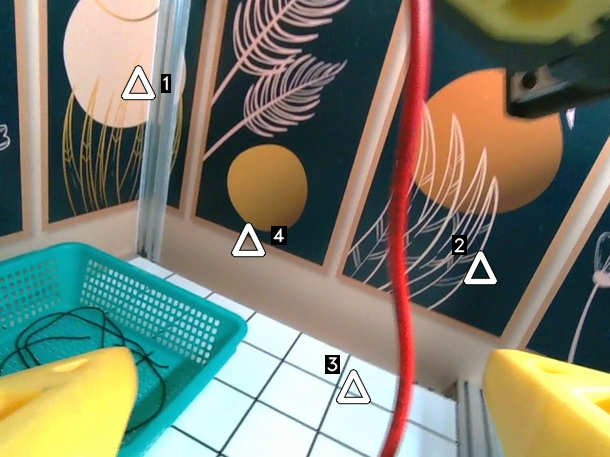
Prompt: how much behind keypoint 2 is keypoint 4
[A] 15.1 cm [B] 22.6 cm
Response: [A]

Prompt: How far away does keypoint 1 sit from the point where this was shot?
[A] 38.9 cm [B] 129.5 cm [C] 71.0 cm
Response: [C]

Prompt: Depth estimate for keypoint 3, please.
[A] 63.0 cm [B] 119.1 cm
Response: [A]

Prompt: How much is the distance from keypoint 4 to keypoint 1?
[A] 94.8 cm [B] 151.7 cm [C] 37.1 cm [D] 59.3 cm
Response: [C]

